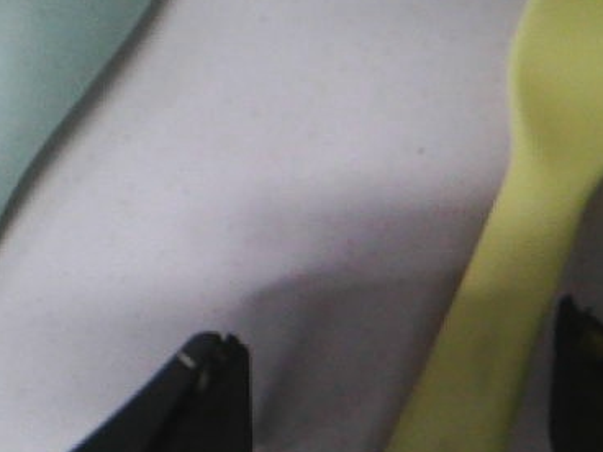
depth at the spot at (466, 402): 12 cm
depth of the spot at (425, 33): 13 cm
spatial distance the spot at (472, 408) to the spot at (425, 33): 6 cm
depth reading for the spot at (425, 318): 13 cm
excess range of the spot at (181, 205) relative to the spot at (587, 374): 4 cm
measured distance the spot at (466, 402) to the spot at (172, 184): 6 cm
